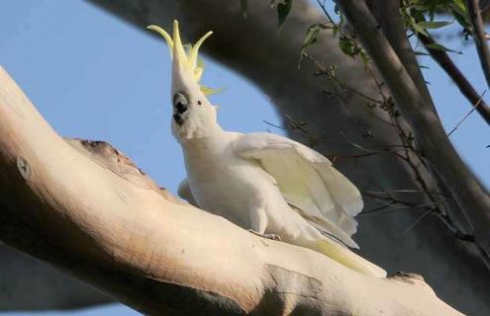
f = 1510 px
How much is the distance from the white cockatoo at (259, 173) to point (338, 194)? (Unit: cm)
11 centimetres

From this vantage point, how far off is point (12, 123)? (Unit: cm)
155 centimetres

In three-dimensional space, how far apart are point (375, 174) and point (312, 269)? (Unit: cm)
93 centimetres

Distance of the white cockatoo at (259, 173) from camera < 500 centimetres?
yes

